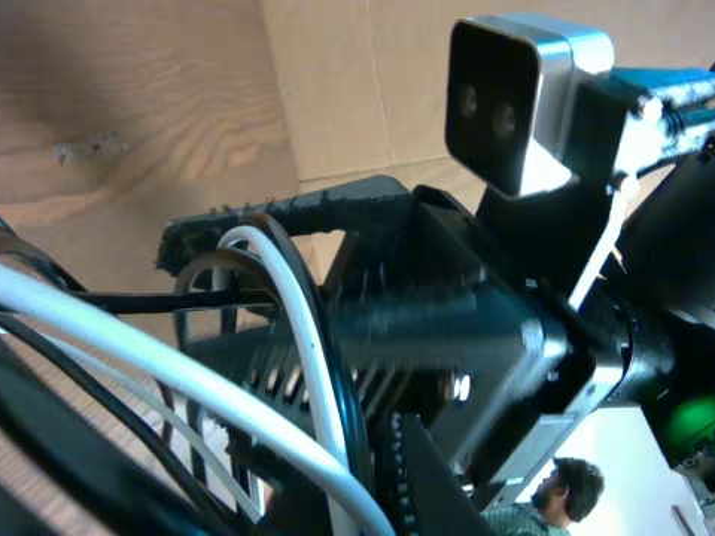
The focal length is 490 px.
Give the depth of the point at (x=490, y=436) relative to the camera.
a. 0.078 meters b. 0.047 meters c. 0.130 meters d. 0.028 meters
c
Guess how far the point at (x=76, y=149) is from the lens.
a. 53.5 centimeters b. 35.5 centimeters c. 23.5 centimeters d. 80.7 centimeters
b
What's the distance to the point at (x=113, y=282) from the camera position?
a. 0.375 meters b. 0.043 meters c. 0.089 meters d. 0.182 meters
a
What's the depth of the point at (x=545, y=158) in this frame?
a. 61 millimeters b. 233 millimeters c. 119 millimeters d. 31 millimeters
c
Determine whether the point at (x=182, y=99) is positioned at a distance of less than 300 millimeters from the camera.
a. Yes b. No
b
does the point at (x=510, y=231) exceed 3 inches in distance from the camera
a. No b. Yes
b
